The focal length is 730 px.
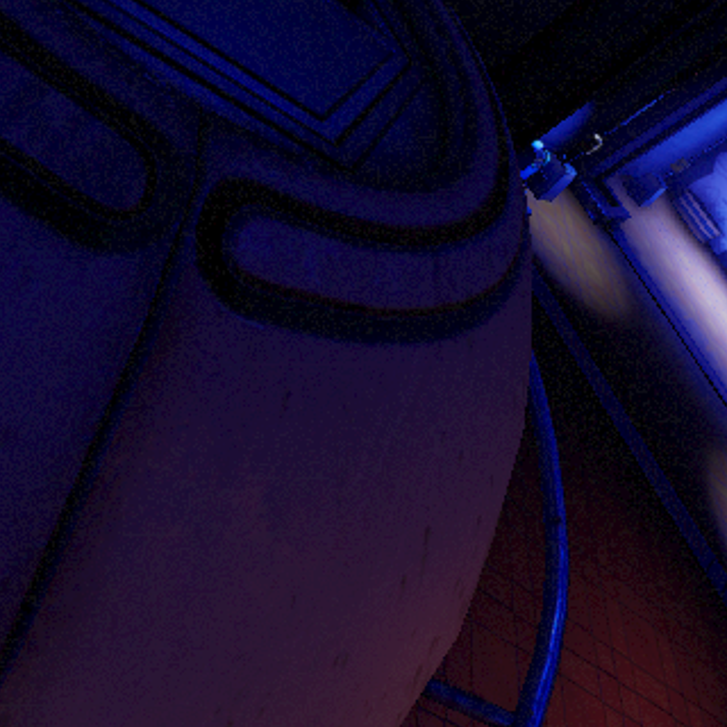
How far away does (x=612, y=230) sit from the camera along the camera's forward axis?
2307cm

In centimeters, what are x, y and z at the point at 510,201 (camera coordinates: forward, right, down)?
(320, 63, -72)

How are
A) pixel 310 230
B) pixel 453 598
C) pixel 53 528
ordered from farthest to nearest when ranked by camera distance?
pixel 453 598 > pixel 310 230 > pixel 53 528

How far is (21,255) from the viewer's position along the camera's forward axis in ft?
4.81

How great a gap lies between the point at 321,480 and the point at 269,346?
1.50ft

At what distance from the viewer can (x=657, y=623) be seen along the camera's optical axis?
44.1 feet

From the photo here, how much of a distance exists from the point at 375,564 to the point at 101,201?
1.44m

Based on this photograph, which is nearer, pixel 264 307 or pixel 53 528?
pixel 53 528

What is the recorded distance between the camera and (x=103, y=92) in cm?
161

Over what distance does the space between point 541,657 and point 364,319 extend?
2766 mm

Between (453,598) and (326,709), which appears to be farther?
(453,598)

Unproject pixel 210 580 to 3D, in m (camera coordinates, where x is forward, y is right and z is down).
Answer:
(1.92, -0.40, 0.54)

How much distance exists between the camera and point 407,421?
2392 mm

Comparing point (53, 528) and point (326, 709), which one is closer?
point (53, 528)

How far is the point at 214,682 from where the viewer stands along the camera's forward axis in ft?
6.67

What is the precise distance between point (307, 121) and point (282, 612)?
1.62 meters

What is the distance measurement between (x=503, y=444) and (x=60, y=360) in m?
2.11

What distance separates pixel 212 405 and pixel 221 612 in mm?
552

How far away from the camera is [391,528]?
96.6 inches

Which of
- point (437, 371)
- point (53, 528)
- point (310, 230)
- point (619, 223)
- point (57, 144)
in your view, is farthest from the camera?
point (619, 223)

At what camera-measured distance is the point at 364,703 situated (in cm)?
274

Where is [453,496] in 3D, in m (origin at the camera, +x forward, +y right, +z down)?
(2.77, 0.30, 0.45)

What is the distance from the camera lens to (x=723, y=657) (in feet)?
47.7
